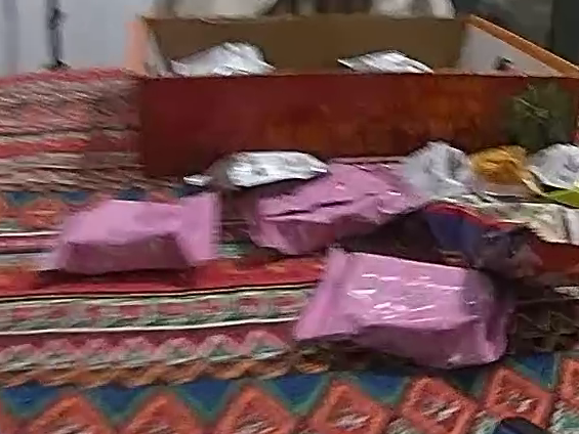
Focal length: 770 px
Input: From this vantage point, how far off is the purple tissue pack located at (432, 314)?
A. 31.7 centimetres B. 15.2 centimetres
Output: A
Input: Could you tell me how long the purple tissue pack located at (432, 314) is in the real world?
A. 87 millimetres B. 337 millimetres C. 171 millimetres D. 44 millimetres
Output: A
